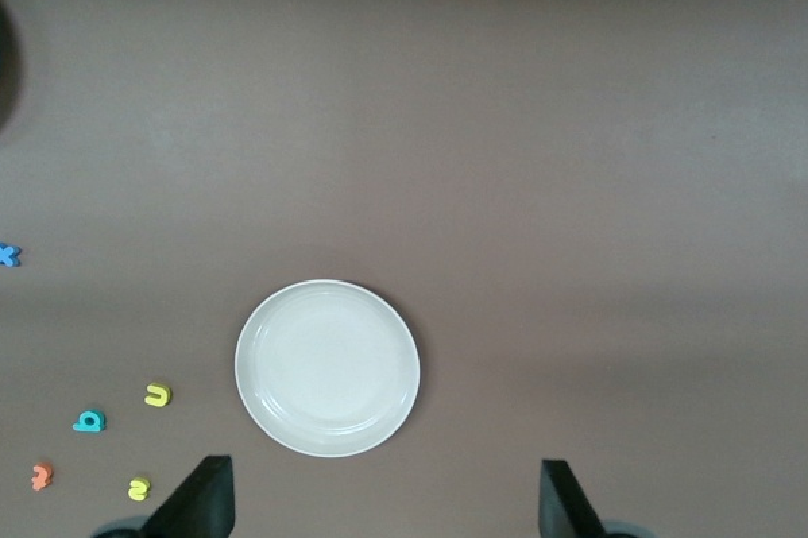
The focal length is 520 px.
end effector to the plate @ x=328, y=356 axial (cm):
40.7
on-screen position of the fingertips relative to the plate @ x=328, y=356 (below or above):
below
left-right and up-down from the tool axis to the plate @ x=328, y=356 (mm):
left 92 and down 71
